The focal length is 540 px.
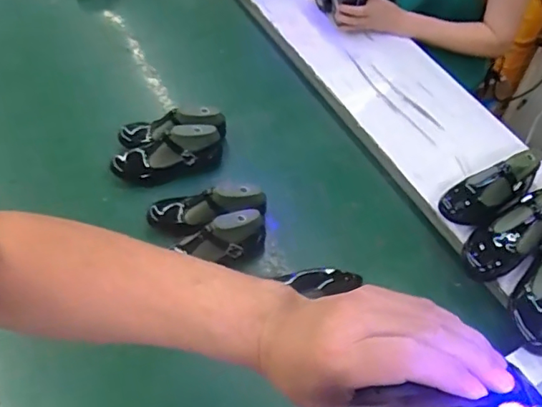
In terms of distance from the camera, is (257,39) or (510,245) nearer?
(510,245)

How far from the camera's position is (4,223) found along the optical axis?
382mm

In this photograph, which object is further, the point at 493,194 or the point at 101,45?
the point at 101,45

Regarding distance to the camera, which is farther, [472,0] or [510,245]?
[472,0]

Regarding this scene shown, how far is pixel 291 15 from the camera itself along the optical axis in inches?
48.02

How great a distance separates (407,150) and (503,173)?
19.0cm

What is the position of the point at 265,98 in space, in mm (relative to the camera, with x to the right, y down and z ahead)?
(-10, -214, 1096)

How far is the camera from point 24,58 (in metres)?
1.267

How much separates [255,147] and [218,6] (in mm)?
594

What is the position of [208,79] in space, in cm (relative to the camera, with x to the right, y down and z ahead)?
(-15.3, -30.4, 132.2)

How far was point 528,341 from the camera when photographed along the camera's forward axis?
0.733m

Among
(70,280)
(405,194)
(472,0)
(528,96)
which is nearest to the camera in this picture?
(70,280)

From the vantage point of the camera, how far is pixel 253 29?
1.399 meters

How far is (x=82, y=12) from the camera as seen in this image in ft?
4.509

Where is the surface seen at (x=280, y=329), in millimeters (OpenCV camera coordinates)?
(6, 84, 359)

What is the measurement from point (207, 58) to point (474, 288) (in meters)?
0.874

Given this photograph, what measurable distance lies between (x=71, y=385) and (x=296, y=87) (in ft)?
2.218

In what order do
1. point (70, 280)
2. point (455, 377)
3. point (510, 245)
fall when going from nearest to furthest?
1. point (455, 377)
2. point (70, 280)
3. point (510, 245)

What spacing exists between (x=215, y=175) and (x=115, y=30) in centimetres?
55.1

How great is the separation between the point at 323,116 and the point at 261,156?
0.145m

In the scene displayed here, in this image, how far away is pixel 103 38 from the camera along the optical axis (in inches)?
50.26

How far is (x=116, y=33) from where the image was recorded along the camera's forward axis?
1271mm

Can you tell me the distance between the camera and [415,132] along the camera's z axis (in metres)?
1.029
